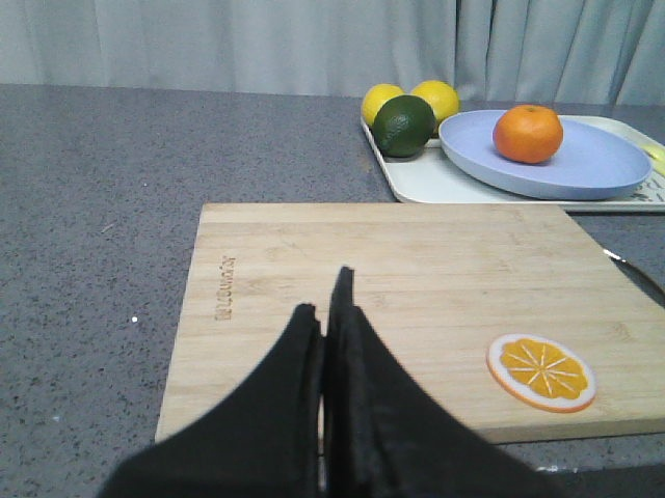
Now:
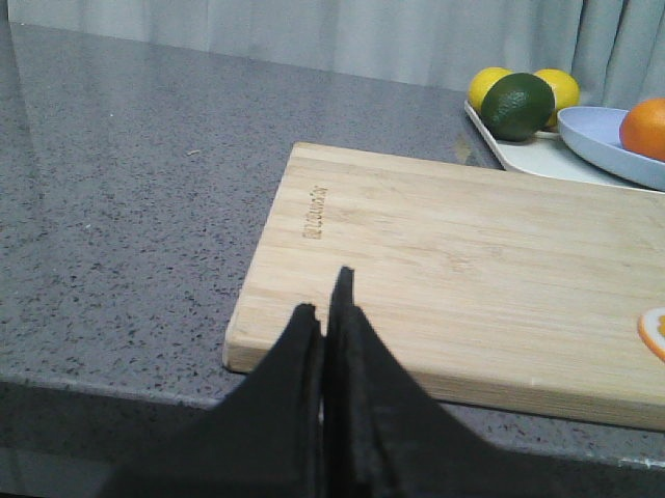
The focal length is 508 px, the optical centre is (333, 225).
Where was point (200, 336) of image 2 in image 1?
[135, 436]
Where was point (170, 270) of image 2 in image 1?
[102, 371]
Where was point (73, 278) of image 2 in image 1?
[15, 399]
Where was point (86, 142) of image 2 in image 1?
[1, 235]
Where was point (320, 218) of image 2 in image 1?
[230, 294]
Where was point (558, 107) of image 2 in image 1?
[439, 120]
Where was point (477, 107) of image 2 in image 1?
[370, 126]
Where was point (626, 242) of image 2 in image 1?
[486, 266]
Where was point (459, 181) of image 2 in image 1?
[352, 223]
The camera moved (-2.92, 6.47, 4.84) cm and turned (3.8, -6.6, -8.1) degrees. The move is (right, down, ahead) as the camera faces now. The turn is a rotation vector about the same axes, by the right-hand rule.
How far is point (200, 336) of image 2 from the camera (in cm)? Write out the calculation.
Same point in image 1: (135, 436)
Lens distortion: small
Without the rotation = (135, 436) rotated by (-3.8, 6.6, 8.1) degrees = (166, 441)
Disparity in y = 441 - 336 = 105 px
Pixels from centre = 441 - 225 = 216 px
Depth = (focal length · move down - pixels from centre · move ahead) / disparity = (508 · 6.47 - 216 · 4.84) / 105 = (3286.76 - 1045.44) / 105 = 2241.32 / 105 = 21.3 cm
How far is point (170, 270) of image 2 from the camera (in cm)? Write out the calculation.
Same point in image 1: (102, 371)
Lens distortion: small
Without the rotation = (102, 371) rotated by (-3.8, 6.6, 8.1) degrees = (146, 371)
Disparity in y = 371 - 270 = 101 px
Pixels from centre = 371 - 225 = 146 px
Depth = (focal length · move down - pixels from centre · move ahead) / disparity = (508 · 6.47 - 146 · 4.84) / 101 = (3286.76 - 706.64) / 101 = 2580.12 / 101 = 25.5 cm
